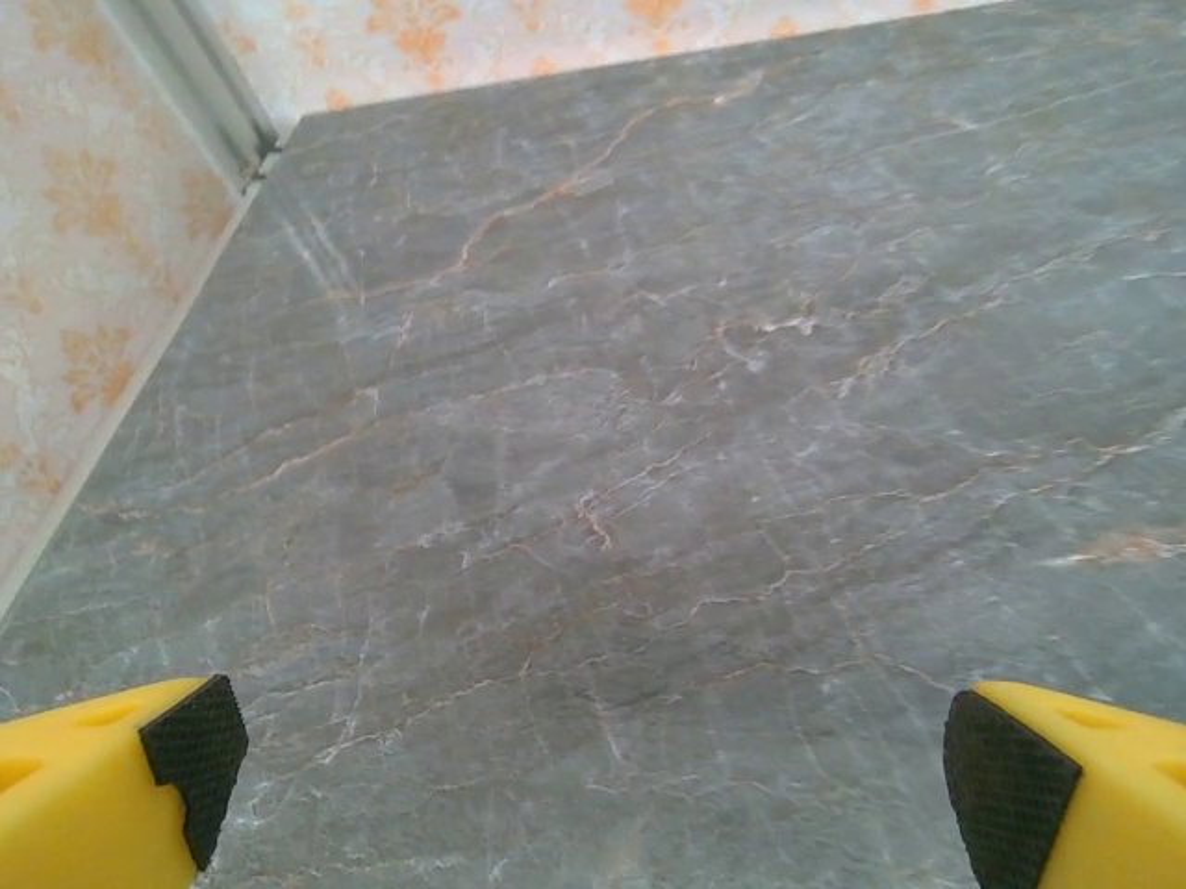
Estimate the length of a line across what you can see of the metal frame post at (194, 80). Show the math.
True size ~ 4.3 cm
Opposite edges: (173, 96), (229, 56)
Size in the image = sqrt((229 - 173)**2 + (96 - 56)**2) = 69 px
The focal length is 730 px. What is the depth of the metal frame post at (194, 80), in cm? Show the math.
Distance = focal length * true size / size in the image = 730 * 4.3 / 69 = 45.5 cm
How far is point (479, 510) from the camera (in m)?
0.257
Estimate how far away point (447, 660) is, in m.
0.227
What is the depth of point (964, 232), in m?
0.283
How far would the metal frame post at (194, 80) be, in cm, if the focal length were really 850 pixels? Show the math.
Distance = focal length * true size / size in the image = 850 * 4.3 / 69 = 53.0 cm
